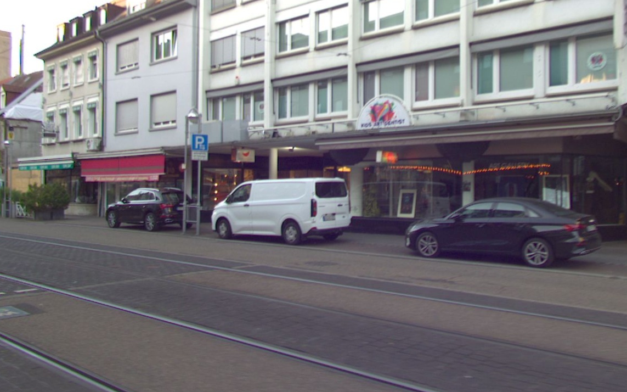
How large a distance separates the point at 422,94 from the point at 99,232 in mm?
13652

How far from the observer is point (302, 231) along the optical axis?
1584 cm

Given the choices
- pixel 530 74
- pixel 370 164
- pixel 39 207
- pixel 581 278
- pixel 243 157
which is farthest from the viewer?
pixel 39 207

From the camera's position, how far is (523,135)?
14.4m

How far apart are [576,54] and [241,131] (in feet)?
43.7

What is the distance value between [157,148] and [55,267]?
1853 centimetres

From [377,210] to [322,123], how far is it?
3.77 meters

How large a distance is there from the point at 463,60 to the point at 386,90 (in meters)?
3.32

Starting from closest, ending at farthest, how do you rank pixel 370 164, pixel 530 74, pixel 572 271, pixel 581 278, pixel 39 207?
pixel 581 278, pixel 572 271, pixel 530 74, pixel 370 164, pixel 39 207

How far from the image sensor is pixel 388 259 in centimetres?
1308

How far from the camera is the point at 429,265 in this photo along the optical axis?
11.8 m

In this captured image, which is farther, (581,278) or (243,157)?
(243,157)

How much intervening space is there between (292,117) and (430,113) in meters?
6.73

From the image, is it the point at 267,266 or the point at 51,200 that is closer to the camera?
the point at 267,266

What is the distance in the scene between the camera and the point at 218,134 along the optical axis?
24205 millimetres

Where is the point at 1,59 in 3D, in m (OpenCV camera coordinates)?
(-36.13, -15.41, 63.25)

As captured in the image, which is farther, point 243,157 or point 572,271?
point 243,157

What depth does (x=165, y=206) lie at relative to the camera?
21255mm

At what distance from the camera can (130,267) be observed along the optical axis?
33.8 ft

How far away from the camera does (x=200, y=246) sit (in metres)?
16.3

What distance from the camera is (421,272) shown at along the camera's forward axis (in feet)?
35.6

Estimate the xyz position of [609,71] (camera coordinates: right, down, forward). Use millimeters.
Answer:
(8104, -3318, 14792)

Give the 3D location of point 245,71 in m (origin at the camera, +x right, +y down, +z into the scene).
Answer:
(-3.05, -5.41, 24.38)
